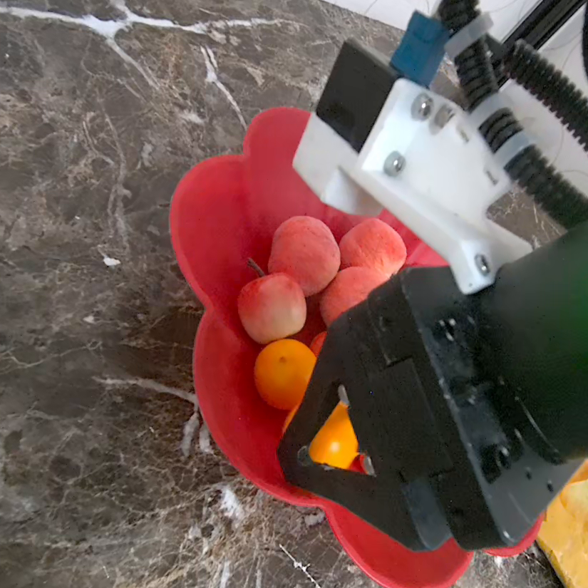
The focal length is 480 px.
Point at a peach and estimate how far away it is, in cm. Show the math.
Pixel: (302, 241)
Edges: (274, 232), (336, 273)
Span in pixels = sqrt((336 - 274)^2 + (273 - 232)^2) = 74 px
Actual span: about 3.9 cm
Distance from the camera = focal length * actual span / span in pixels = 480 * 3.9 / 74 = 25.3 cm
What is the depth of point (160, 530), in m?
0.199
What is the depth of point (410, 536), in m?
0.133
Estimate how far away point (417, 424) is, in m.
0.119
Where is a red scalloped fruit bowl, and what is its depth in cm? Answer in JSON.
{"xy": [236, 196], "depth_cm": 24.0}
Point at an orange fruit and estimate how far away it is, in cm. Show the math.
Pixel: (283, 365)
Edges: (270, 405), (293, 339)
Span in pixels = sqrt((293 - 270)^2 + (405 - 339)^2) = 70 px
Actual span: about 3.2 cm
Distance from the camera = focal length * actual span / span in pixels = 480 * 3.2 / 70 = 21.9 cm
